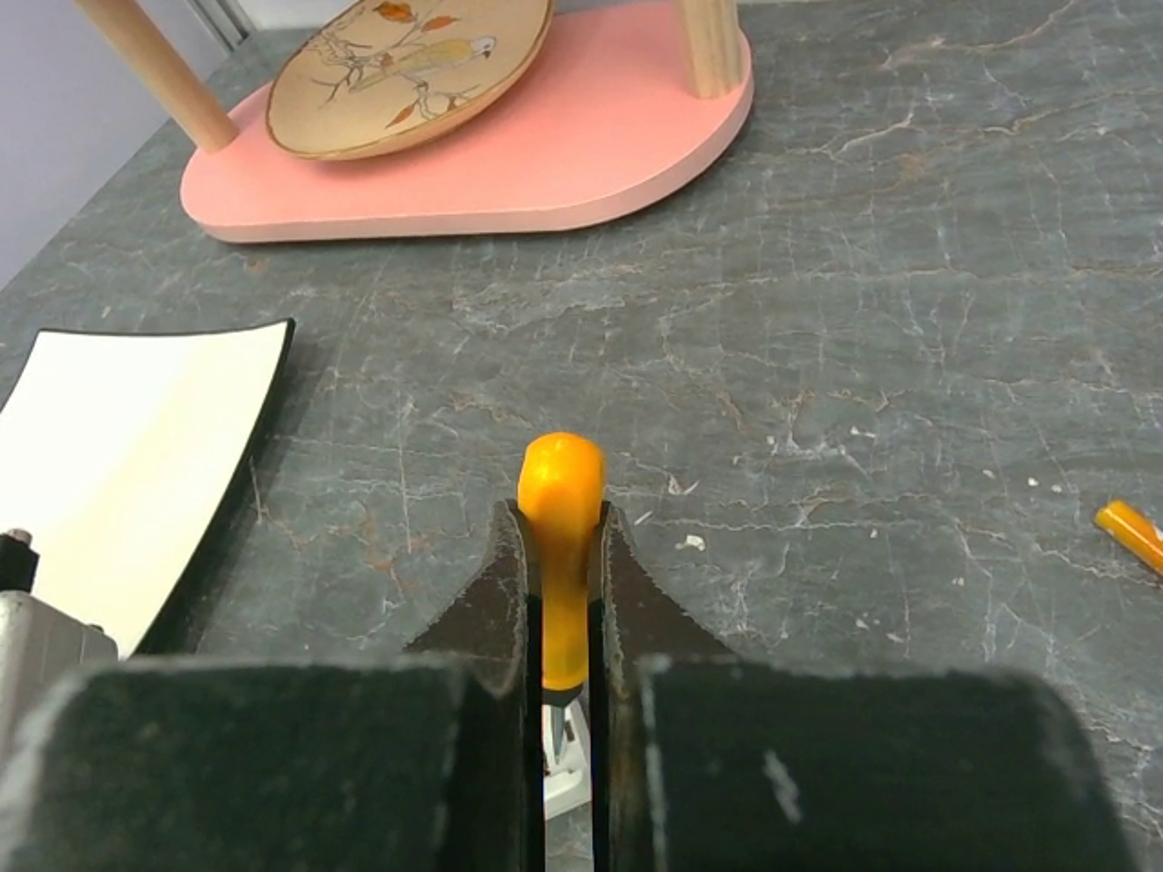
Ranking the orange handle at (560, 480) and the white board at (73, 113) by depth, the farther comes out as the white board.
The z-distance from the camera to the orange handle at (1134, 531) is 0.22 metres.
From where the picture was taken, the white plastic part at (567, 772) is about 0.22 metres away.
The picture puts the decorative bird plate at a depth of 0.45 metres.
